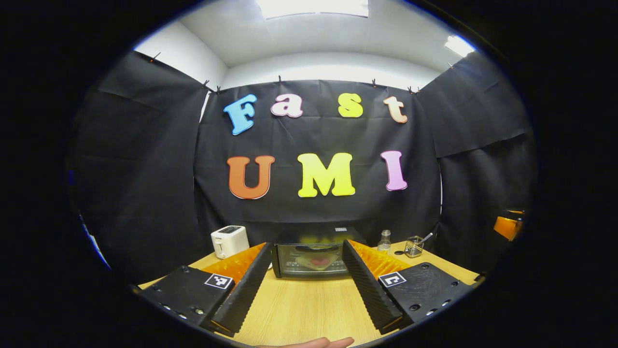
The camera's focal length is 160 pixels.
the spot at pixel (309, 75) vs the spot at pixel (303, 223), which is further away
The spot at pixel (309, 75)

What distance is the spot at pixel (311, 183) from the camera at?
Around 34.9 in

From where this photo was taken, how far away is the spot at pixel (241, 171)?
Around 34.4 in

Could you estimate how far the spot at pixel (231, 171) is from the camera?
Around 34.0 in

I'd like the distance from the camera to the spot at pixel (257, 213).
Around 33.3 in

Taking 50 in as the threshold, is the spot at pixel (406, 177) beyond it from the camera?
No

